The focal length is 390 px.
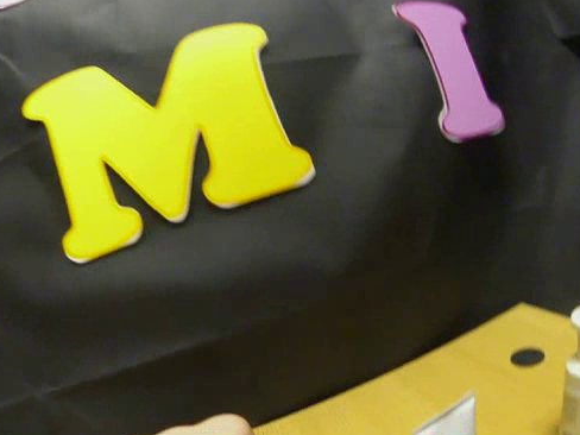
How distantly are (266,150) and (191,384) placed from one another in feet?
1.068

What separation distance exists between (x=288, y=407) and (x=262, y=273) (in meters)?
0.206

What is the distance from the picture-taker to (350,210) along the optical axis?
0.457 m

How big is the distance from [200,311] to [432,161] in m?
0.377

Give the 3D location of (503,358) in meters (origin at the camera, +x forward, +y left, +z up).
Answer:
(0.408, -0.285, -0.202)

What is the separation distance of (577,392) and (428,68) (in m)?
0.507

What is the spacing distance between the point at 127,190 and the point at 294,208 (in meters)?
0.189

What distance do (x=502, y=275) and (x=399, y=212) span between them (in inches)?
9.25

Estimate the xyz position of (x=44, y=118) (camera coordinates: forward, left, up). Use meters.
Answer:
(0.367, 0.290, 0.152)

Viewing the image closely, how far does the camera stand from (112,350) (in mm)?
379

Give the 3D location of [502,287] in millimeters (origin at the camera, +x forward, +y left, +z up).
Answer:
(537, -347, -116)

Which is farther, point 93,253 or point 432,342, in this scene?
point 432,342

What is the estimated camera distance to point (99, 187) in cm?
37.8

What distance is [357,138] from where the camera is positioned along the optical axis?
1.519 ft

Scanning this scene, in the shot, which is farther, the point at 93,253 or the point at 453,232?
the point at 453,232

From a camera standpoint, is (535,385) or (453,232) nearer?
(535,385)

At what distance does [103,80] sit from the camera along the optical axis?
15.09 inches

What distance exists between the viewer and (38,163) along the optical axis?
368mm

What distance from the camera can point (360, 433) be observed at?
1.129 ft

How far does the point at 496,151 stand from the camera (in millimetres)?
535

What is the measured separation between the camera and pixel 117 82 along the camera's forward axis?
15.25 inches
